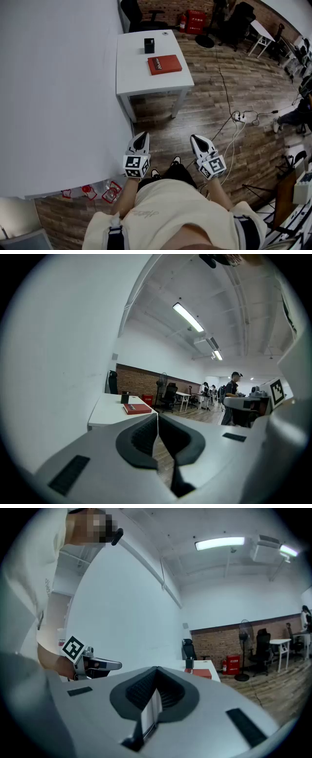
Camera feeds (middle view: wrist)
Find which of the pen holder at [125, 396] and the spot at [154, 316] lies farther from the camera.
=> spot at [154, 316]
i need the depth for the spot at [221, 354]
(in m)
=> 3.32
please estimate depth for the spot at [158, 399]
(in m)
=> 2.72
What is the depth value of the spot at [157, 404] (m)?
=> 2.95
depth check: the spot at [127, 396] vs the spot at [126, 332], which is farther
=> spot at [126, 332]
Range to the spot at [146, 352] (m)?
=> 2.45
Give an estimate of the distance between the pen holder at [125, 396] and the spot at [154, 316]. (in m)
=> 2.63
